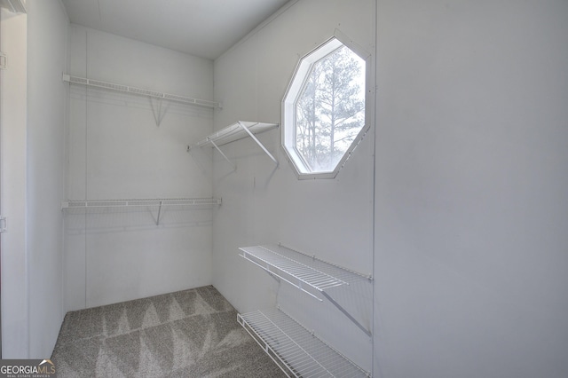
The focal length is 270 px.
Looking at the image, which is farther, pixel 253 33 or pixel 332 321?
pixel 253 33

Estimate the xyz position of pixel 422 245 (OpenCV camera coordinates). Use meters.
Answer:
(0.60, 0.24, 1.17)

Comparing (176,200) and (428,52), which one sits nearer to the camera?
(428,52)

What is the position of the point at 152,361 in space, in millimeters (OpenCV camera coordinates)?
(-947, 1240, 1938)

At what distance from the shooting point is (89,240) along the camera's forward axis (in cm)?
267

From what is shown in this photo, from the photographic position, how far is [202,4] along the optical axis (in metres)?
2.16

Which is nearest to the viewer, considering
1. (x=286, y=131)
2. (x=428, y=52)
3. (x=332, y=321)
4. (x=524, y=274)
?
(x=524, y=274)

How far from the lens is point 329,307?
5.39 feet

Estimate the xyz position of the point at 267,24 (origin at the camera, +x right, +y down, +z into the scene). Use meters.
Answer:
(-0.14, -1.39, 2.28)

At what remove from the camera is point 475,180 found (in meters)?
1.00

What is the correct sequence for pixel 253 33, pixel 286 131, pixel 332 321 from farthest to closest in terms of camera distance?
1. pixel 253 33
2. pixel 286 131
3. pixel 332 321

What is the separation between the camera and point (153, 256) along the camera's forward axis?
299 cm

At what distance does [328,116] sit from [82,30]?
260cm

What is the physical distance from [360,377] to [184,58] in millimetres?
3419

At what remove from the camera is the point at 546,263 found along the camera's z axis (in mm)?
847

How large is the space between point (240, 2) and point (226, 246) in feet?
7.44

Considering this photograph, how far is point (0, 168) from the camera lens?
1.40 m

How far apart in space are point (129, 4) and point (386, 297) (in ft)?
9.36

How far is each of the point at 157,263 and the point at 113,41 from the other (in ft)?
7.80

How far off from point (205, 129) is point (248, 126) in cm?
135

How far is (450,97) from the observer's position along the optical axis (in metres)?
1.08

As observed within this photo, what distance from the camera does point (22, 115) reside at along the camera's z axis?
1.44 m

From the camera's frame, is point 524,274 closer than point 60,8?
Yes
